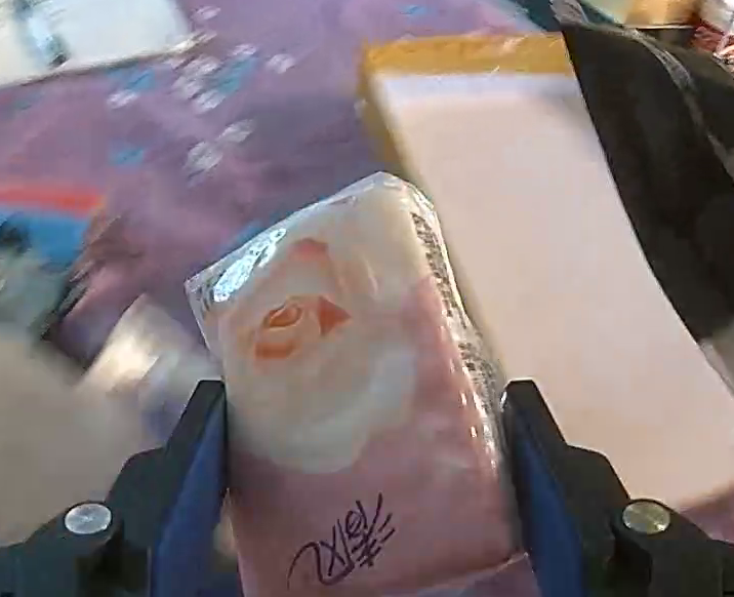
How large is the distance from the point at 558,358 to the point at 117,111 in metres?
0.298

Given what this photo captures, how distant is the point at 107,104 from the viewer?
0.368 metres

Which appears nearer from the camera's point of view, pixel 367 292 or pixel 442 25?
pixel 367 292

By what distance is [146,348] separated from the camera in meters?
0.222

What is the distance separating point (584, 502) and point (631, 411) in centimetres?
20.2

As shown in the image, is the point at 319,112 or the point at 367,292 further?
the point at 319,112

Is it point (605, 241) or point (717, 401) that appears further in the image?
point (605, 241)

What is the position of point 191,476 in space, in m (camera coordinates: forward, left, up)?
(0.095, 0.028, -0.029)

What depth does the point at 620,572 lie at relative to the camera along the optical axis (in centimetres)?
7.3

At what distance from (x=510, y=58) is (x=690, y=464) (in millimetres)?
294

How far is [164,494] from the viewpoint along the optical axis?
88 mm

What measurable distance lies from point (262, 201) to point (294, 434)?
0.771 ft

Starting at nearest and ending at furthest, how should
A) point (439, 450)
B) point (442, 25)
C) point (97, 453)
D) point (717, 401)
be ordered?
point (439, 450), point (97, 453), point (717, 401), point (442, 25)

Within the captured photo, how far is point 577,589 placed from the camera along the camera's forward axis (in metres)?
0.073

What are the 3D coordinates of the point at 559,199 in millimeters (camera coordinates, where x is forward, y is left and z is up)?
(354, -113, 56)

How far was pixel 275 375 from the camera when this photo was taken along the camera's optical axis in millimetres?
116

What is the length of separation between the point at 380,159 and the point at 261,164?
0.071 meters

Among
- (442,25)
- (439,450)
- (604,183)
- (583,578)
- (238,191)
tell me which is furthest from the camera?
(442,25)

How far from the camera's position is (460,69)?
404 mm

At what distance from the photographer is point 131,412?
0.186m

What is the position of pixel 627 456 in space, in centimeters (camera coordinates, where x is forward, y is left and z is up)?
(25.0, -11.2, -7.0)

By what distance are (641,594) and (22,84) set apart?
0.447 m

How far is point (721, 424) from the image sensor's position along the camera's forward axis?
26.3cm
